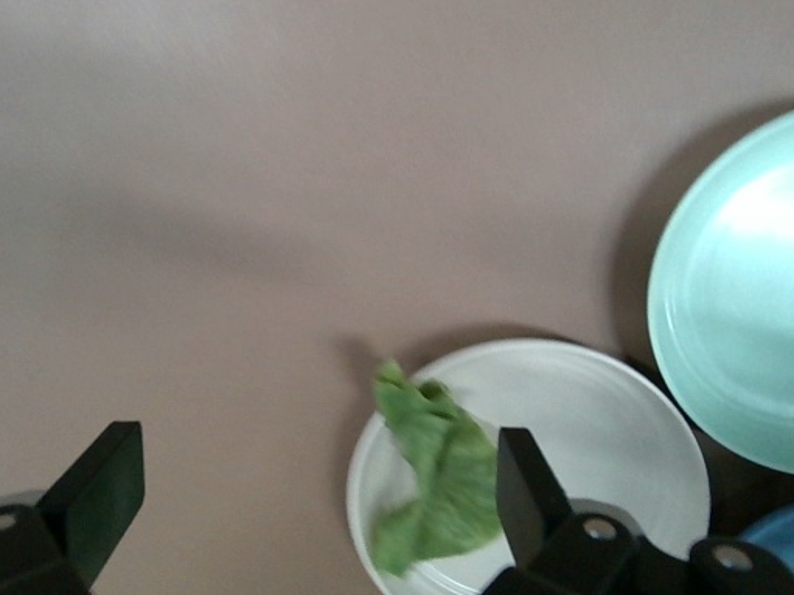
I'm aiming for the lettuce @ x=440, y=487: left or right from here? right
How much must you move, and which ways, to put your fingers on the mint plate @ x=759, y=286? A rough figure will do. right by 22 cm, then up by 2 cm, then forward by 16 cm
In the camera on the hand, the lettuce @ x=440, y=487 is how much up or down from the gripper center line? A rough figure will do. down by 10 cm
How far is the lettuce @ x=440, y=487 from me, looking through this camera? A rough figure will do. ~35 cm
